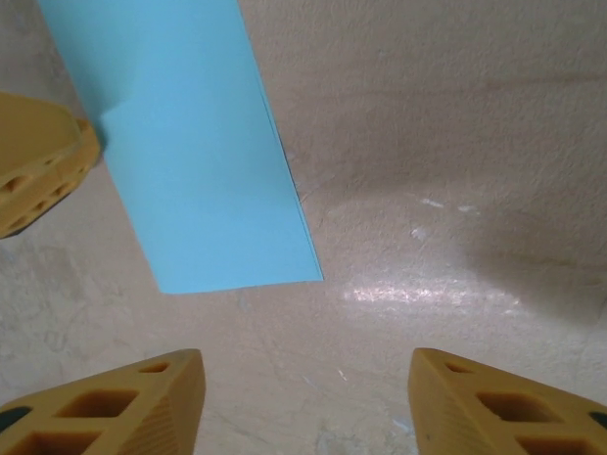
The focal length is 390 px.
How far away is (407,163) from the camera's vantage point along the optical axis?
110 millimetres

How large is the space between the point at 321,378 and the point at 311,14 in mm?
134

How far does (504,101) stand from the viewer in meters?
0.092

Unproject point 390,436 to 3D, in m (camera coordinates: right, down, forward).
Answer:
(0.034, 0.082, 0.151)

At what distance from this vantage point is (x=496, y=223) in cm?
10.2

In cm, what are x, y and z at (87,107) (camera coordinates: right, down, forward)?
(-10.3, -5.7, 18.3)

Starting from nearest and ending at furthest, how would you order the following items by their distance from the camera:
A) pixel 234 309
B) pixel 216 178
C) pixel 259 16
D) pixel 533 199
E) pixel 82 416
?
1. pixel 82 416
2. pixel 533 199
3. pixel 259 16
4. pixel 216 178
5. pixel 234 309

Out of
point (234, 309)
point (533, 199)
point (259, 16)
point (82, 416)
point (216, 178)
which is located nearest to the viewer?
point (82, 416)

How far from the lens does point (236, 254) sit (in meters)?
0.162

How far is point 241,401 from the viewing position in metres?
0.199

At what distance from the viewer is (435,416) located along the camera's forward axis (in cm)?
7.7

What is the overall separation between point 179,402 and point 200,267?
0.104 metres

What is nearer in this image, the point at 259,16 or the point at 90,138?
the point at 259,16

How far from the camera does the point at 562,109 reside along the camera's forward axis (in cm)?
8.6

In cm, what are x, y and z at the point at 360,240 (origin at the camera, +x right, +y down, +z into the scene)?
(1.9, 0.4, 12.7)

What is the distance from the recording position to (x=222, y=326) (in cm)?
18.5

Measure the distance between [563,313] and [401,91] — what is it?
73 mm

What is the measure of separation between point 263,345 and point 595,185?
0.136 m

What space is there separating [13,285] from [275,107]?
0.326 meters

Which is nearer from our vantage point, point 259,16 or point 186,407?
point 186,407

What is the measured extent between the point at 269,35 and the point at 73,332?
0.900 ft

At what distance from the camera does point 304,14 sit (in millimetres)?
111

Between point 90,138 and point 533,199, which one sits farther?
point 90,138
